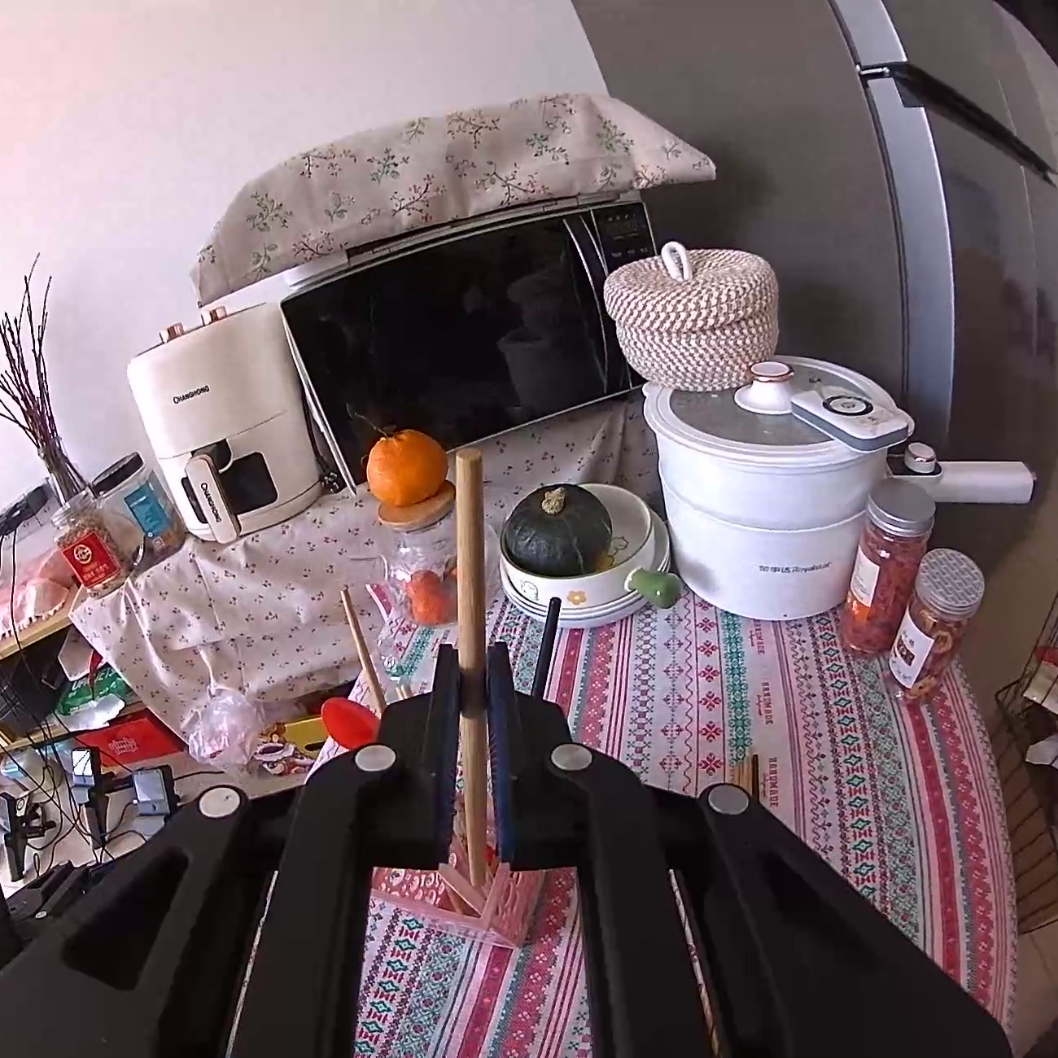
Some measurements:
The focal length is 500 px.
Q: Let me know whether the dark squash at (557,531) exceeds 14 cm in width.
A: no
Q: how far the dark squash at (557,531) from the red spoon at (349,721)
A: about 26.5 cm
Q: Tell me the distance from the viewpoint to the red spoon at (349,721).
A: about 23.9 cm
